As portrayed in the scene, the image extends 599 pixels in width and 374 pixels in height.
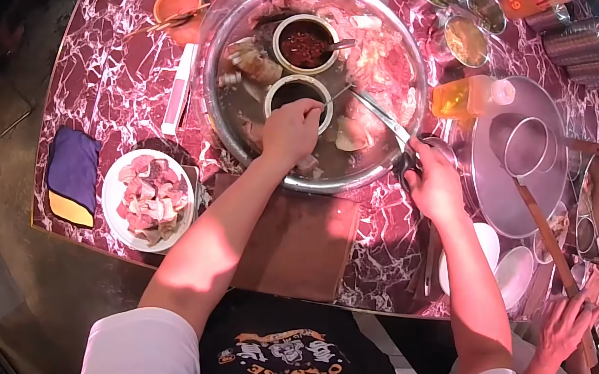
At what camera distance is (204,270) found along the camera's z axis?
33.9 cm

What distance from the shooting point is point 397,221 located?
60.7 cm

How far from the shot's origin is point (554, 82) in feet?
2.047

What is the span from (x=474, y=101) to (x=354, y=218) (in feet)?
1.062

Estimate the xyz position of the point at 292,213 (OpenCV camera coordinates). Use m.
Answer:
(-0.013, 0.050, 0.578)

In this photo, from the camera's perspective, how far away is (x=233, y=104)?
55.5 cm

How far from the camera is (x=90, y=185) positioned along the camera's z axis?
51.0 cm

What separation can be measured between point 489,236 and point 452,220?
270mm

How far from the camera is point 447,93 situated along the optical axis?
1.784 ft

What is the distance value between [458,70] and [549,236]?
40.6 cm

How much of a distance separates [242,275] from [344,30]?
531 mm

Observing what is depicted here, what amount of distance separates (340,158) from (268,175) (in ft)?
0.744

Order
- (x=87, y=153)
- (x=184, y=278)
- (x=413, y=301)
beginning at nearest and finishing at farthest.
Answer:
(x=184, y=278) < (x=87, y=153) < (x=413, y=301)

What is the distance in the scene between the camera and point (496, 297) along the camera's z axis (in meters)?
0.349

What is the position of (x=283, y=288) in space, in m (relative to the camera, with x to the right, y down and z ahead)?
(-0.033, 0.207, 0.592)

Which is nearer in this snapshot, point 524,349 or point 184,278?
point 184,278

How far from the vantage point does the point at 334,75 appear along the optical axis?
0.563 metres

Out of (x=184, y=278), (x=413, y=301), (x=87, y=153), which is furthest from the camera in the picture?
(x=413, y=301)

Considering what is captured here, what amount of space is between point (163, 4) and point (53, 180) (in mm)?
433

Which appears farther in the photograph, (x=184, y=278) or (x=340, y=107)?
(x=340, y=107)

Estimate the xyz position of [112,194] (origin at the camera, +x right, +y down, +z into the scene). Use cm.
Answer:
(-33.2, 0.9, 46.5)

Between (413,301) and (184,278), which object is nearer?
(184,278)

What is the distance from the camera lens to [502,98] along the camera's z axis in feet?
1.272
